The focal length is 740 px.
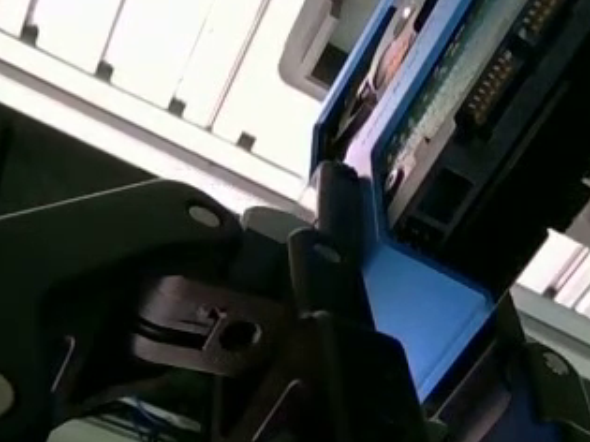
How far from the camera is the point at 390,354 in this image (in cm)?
9.5

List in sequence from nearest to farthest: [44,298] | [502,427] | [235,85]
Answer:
[44,298] → [502,427] → [235,85]

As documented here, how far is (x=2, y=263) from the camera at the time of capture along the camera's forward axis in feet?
0.29

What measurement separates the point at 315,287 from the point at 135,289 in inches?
0.99

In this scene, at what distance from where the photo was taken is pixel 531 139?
124 millimetres

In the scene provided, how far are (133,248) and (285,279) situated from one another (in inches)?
1.02

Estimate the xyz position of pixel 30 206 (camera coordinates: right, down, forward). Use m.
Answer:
(-0.470, -0.022, 1.369)

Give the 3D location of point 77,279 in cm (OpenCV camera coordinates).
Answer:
(-2.6, 0.7, 9.1)

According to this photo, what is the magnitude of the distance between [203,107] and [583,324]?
258 millimetres

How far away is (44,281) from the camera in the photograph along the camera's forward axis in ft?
0.28

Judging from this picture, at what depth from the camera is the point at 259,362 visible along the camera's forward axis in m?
0.11

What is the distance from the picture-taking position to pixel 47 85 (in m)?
0.41

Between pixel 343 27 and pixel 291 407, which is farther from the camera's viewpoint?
pixel 343 27

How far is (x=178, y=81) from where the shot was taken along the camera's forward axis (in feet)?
1.31

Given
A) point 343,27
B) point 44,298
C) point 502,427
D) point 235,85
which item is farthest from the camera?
point 235,85

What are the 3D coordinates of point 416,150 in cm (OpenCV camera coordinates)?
(2.3, -1.3, 14.1)

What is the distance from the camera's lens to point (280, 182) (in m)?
0.42

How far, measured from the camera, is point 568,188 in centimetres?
12.4

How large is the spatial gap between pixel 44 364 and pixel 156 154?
34.5 cm

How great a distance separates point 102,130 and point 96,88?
22 millimetres

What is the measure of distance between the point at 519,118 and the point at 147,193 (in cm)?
6.2

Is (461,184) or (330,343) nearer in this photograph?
(330,343)

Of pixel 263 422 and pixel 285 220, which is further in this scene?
pixel 285 220
